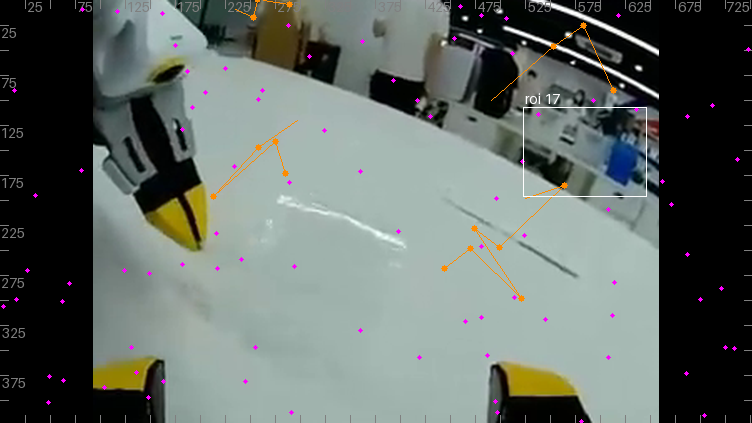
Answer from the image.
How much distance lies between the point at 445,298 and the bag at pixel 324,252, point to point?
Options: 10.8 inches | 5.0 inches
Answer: 5.0 inches
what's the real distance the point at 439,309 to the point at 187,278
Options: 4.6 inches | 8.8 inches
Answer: 8.8 inches
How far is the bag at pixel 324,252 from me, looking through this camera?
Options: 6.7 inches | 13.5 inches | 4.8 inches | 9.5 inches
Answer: 13.5 inches
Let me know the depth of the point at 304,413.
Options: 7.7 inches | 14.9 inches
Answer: 7.7 inches
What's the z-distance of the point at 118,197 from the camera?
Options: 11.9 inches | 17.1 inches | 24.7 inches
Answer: 11.9 inches
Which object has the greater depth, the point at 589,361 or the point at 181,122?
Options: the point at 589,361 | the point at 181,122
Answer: the point at 589,361
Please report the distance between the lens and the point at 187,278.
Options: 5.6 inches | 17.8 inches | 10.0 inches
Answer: 10.0 inches
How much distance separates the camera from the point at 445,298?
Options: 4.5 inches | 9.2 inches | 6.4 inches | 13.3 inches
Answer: 13.3 inches
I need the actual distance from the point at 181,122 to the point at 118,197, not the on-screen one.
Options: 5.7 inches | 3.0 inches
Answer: 5.7 inches
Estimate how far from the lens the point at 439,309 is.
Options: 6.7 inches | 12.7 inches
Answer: 12.7 inches
